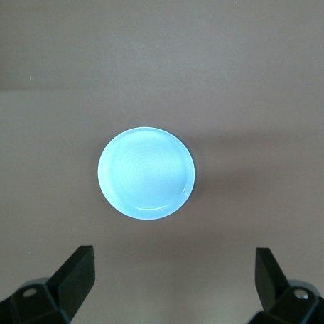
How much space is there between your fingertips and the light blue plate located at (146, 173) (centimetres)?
Something like 39 cm.
